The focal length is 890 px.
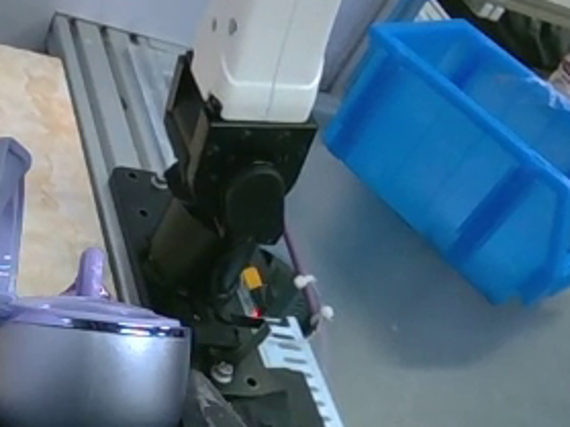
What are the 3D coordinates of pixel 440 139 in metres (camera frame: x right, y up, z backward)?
(0.116, 0.056, -0.746)

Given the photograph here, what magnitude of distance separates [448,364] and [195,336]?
0.21m

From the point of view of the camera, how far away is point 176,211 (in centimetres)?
54.1

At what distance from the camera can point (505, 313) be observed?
75.4 cm

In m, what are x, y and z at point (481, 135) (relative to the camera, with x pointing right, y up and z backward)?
(0.142, 0.057, -0.723)

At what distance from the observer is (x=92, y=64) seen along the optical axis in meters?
0.74

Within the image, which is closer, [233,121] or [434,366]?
[233,121]

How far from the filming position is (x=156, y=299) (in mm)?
543

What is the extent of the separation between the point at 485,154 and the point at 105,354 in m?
0.64

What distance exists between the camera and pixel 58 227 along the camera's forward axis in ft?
1.85

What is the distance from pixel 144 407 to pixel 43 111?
1.899 ft

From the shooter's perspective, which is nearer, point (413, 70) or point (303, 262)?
point (303, 262)

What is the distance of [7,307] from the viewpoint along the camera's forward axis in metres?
0.11

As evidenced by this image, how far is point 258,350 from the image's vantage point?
1.857 feet

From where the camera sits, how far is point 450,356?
0.67 meters

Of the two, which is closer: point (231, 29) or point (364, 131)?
point (231, 29)

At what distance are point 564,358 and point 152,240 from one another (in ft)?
1.18

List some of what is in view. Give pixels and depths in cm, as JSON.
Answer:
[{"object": "pale purple charging case", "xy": [82, 423], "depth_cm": 10.6}]
